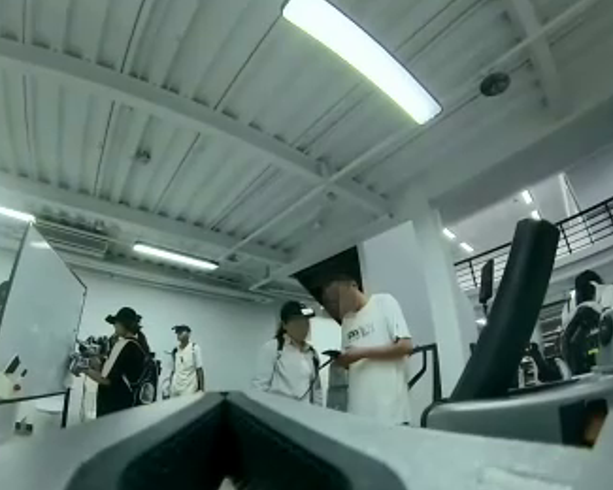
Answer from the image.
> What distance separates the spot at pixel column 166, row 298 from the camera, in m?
Roughly 3.931 m
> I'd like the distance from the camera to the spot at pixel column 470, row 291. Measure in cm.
Roughly 689.8 cm
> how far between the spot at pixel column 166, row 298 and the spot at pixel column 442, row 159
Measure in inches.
Roughly 156.3 in
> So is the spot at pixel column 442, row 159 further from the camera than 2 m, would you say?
Yes
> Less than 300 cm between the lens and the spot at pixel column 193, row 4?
Yes
